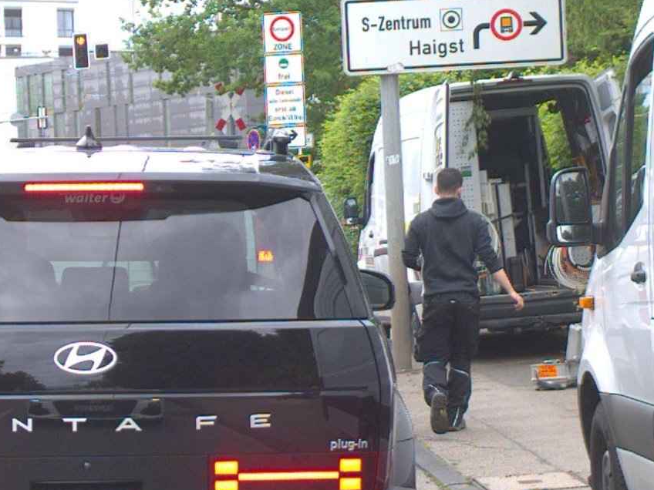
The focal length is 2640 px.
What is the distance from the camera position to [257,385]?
23.1 feet

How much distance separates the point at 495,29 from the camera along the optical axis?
2390 cm

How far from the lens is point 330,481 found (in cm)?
697

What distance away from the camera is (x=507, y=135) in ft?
87.9

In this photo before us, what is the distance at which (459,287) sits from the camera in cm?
1724

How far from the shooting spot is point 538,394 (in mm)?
20636

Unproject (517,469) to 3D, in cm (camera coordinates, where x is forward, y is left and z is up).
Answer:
(1538, -110, -129)

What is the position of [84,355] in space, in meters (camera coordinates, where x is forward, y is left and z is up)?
(7.02, 0.65, -0.29)

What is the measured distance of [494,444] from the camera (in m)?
17.0

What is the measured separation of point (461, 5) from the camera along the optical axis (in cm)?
2394

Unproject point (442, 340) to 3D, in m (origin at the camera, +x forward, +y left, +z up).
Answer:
(17.28, -0.75, -0.62)

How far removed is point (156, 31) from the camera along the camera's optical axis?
65786mm
